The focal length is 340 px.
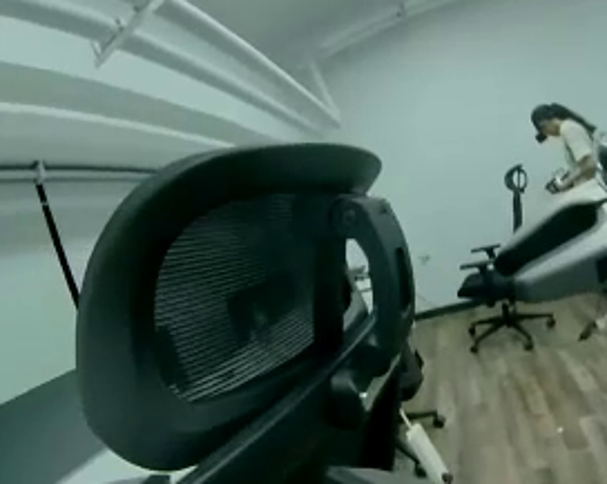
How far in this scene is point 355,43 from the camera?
304.2 cm

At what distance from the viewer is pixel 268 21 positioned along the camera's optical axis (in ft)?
8.92

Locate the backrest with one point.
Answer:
[230, 306]

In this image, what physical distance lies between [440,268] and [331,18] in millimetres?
2409

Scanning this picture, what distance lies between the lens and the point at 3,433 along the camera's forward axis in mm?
460

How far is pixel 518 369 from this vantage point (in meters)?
1.85

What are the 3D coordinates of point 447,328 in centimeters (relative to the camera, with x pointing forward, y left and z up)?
(279.4, -124.7, -70.0)

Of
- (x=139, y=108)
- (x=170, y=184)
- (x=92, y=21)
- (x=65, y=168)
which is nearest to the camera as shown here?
(x=170, y=184)

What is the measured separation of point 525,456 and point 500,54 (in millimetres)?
2966

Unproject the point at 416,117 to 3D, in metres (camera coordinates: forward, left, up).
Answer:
(2.957, -0.981, 1.090)

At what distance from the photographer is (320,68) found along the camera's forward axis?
3162 millimetres

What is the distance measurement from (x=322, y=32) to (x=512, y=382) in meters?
3.09

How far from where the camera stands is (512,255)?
27.7 centimetres

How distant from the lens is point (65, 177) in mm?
1167

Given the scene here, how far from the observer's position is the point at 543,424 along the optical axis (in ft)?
4.29

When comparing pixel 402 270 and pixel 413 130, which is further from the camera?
pixel 413 130

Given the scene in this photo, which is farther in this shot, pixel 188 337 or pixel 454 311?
pixel 454 311

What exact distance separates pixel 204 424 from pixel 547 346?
8.279 feet
